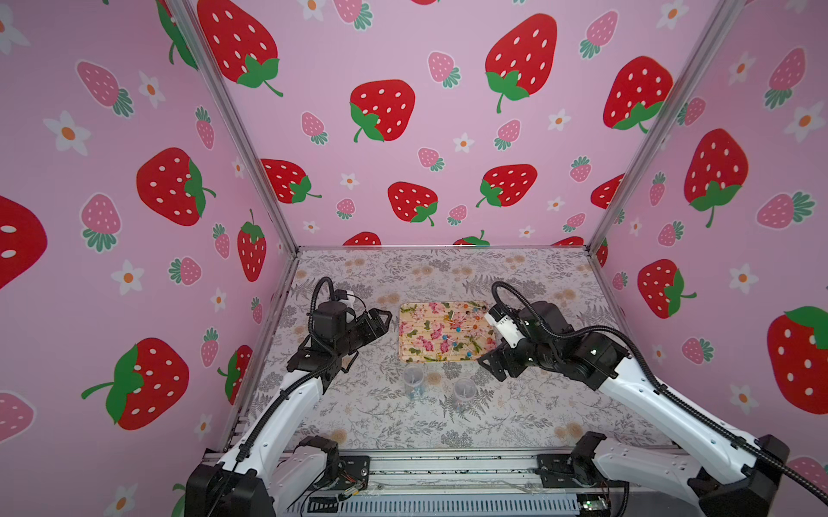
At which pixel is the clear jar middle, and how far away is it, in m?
(465, 389), 0.914 m
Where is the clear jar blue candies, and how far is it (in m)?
(415, 383), 0.794 m
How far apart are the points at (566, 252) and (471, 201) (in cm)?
43.8
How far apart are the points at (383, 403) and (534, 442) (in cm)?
40.6
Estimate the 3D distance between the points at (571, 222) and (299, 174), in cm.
98.5
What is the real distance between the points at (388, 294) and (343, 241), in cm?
32.9
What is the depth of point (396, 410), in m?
0.852
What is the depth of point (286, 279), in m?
1.209
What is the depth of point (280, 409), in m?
0.492
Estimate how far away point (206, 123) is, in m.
0.795
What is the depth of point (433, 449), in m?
0.798
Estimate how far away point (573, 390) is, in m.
0.890
